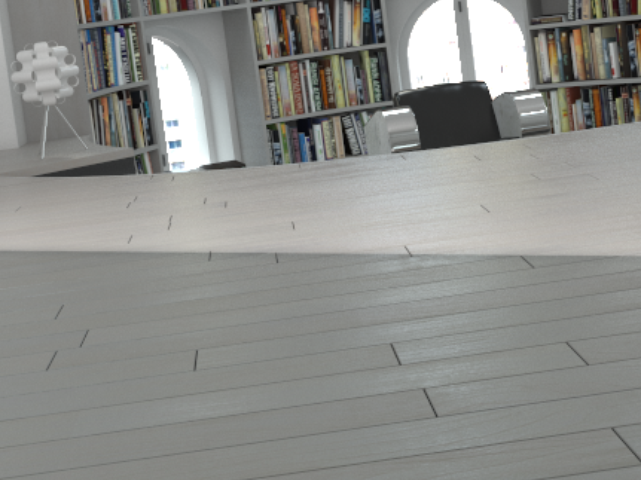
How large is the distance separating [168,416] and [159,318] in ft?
2.07

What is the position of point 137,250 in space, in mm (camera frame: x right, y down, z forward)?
(-457, 24, 3307)

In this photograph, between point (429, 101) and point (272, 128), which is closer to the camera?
point (429, 101)

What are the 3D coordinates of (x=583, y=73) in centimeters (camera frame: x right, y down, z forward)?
(170, -107, 845)

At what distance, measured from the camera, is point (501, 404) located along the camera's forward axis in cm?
179

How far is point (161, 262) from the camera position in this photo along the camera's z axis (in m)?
3.11

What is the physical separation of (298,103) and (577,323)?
21.8 feet

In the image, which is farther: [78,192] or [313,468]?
[78,192]

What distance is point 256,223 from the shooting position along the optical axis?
348 cm

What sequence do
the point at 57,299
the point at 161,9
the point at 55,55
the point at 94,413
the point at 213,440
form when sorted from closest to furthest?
the point at 213,440
the point at 94,413
the point at 57,299
the point at 55,55
the point at 161,9

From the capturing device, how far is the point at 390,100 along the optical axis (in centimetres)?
885

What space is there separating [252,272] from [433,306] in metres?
0.61

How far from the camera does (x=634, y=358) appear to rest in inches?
75.5

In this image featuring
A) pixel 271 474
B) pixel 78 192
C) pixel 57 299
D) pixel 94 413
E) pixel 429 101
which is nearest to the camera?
pixel 271 474

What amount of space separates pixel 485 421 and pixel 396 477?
0.20 meters

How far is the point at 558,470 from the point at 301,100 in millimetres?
7261

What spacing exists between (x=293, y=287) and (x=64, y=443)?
0.87 meters

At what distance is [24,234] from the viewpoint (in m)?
3.81

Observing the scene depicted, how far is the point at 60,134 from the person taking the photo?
275 inches

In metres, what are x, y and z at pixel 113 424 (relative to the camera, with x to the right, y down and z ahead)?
(-0.30, 0.26, 1.92)

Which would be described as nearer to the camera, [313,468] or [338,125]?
[313,468]

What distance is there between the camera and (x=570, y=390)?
1.81 meters

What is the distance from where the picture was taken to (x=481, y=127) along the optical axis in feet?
22.9
